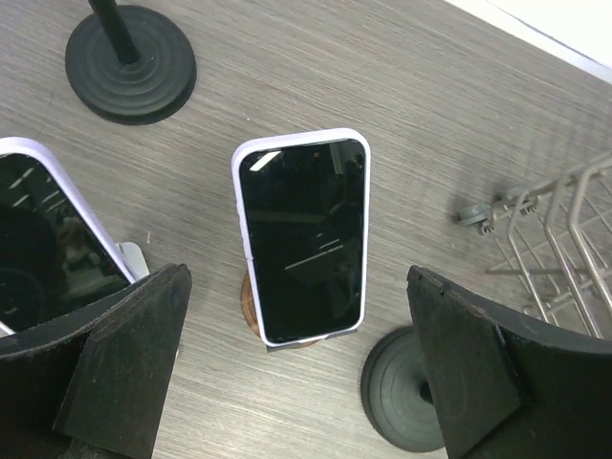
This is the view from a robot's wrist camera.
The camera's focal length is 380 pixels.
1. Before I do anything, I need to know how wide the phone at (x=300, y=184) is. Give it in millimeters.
Around 75 mm, I'd say.
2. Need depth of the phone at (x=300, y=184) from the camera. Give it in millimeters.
205 mm from the camera.
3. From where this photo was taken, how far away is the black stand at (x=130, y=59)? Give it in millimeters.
Estimated at 325 mm.
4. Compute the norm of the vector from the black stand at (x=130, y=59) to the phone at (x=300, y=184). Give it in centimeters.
It's about 23.0 cm.
